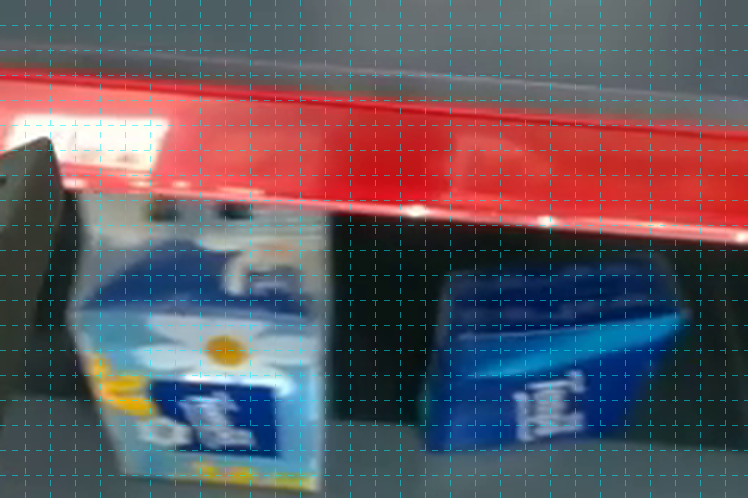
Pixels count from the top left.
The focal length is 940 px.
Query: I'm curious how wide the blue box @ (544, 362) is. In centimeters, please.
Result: about 15.6 cm
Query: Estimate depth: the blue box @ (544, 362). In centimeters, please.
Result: about 58.6 cm
